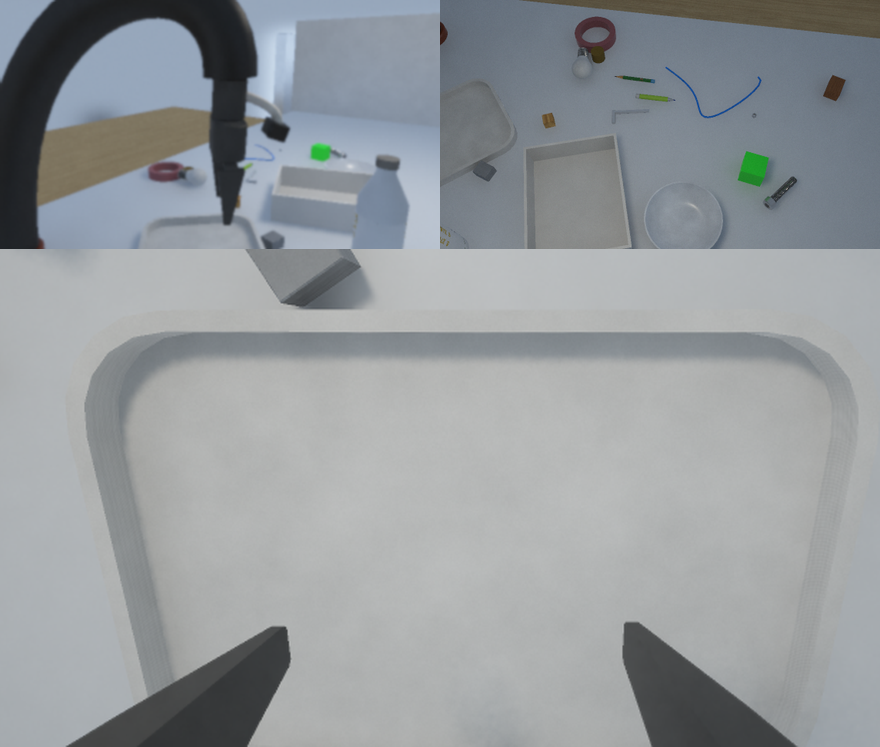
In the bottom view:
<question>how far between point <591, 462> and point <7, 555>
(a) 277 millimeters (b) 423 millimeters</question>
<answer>(a)</answer>
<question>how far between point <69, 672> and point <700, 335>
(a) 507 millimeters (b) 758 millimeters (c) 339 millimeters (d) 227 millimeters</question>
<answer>(c)</answer>
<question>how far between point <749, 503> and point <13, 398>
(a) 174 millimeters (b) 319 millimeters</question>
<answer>(b)</answer>
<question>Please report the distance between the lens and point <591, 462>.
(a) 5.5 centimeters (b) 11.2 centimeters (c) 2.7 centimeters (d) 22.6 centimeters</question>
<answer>(d)</answer>
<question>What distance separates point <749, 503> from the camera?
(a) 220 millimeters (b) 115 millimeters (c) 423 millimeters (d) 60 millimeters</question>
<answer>(a)</answer>
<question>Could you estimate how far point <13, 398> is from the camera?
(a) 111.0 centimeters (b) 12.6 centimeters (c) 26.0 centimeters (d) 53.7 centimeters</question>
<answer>(c)</answer>
